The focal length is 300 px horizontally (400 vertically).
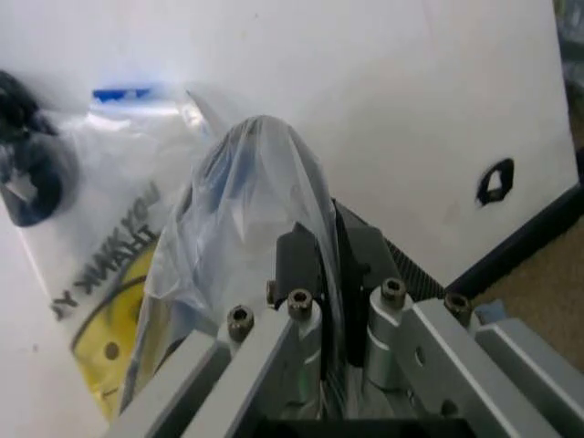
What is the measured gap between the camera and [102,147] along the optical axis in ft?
1.006

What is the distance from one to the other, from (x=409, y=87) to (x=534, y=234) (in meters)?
0.311

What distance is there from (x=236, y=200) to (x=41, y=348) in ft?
1.507

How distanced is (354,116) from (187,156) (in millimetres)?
196

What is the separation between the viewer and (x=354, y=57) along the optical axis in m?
0.327

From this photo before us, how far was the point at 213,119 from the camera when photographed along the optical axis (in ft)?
1.091

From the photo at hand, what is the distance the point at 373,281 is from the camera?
92 mm

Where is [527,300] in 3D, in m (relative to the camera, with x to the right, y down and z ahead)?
(0.374, 0.096, 0.457)

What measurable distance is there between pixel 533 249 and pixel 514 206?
81mm

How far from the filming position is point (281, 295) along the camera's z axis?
0.088 m

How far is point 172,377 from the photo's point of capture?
0.066m

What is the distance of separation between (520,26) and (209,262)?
15.71 inches

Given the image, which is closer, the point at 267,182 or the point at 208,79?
the point at 267,182

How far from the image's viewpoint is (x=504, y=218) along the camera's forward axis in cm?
45.6

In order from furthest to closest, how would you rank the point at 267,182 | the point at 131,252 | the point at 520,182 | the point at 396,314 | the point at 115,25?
1. the point at 520,182
2. the point at 131,252
3. the point at 115,25
4. the point at 267,182
5. the point at 396,314

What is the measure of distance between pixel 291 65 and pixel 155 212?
19.7 centimetres

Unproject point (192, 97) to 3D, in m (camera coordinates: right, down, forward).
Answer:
(-0.104, -0.098, 0.315)

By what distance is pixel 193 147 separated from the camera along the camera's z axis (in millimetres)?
317

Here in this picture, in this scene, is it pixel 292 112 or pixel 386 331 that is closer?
pixel 386 331

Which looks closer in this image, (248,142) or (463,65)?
(248,142)

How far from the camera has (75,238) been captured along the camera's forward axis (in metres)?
0.316

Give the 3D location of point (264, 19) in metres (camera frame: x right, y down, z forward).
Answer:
(-0.026, -0.152, 0.300)

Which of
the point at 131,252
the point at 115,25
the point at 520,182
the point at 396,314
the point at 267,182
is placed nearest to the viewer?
the point at 396,314
